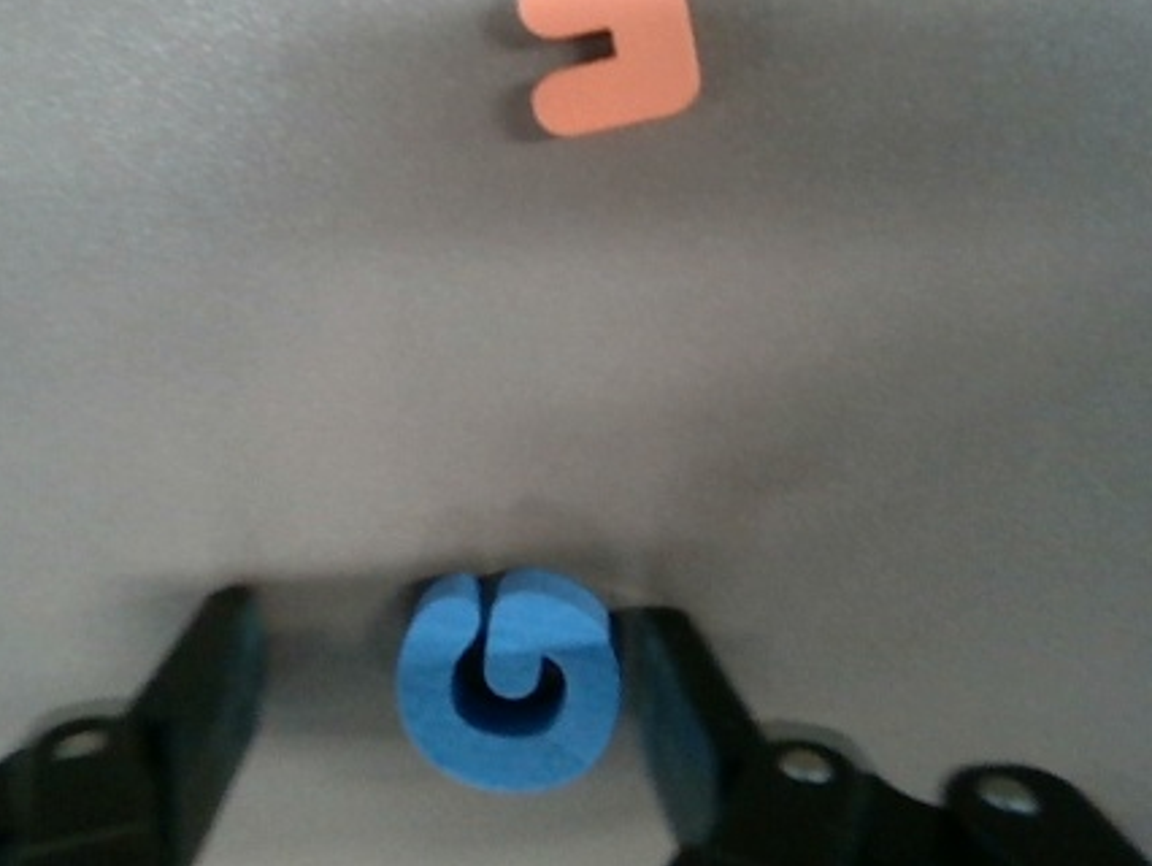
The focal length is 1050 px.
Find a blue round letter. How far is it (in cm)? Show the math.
Location: (507, 683)
Endpoints: (393, 680), (620, 680)
Size in the image = 620 - 393 = 227 px
True size ≈ 3.1 cm
Depth = focal length * true size / size in the image = 1050 * 3.1 / 227 = 14.3 cm
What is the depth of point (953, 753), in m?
0.150
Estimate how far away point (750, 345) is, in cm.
14.1
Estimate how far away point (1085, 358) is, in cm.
13.8
